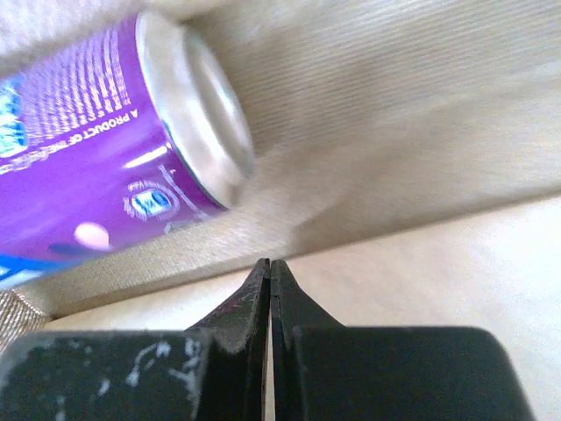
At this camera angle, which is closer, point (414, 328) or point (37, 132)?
point (414, 328)

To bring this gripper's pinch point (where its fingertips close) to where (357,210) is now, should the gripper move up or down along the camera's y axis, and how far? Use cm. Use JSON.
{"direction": "up", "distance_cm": 2.2}

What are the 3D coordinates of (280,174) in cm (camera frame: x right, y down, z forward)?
(0.0, -1.8, 15.9)

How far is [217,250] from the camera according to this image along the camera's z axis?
18.3cm

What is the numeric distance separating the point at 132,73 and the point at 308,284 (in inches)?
5.25

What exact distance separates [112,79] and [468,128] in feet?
0.455

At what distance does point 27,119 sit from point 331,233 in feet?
0.436

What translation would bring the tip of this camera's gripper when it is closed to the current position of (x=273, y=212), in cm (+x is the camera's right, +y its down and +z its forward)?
(0.0, -2.1, 2.1)

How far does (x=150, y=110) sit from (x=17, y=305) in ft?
0.606

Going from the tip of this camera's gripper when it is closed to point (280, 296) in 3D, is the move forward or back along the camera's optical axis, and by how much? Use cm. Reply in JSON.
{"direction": "back", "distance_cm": 5.0}

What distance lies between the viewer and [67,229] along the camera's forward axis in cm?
9.8

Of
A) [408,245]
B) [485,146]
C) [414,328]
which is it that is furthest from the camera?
[408,245]

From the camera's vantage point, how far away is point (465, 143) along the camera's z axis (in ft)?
0.498

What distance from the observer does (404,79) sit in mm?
136

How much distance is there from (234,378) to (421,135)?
13.7 cm

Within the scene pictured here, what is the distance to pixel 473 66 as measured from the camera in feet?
0.438

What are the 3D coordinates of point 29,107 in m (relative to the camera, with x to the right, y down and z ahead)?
(-0.066, -0.028, 0.090)

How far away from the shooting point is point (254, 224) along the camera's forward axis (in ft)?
0.571

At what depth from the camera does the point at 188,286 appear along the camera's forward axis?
19.5 cm

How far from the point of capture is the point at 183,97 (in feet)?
0.288

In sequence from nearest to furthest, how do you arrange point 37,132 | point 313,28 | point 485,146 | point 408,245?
point 37,132 < point 313,28 < point 485,146 < point 408,245

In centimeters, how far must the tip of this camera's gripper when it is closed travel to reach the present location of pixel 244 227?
3.2

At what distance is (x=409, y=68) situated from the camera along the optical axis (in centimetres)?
13.4

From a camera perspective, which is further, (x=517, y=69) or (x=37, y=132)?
(x=517, y=69)

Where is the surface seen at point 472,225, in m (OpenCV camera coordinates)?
(0.100, 0.006, 0.178)

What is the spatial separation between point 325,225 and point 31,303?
0.182 metres
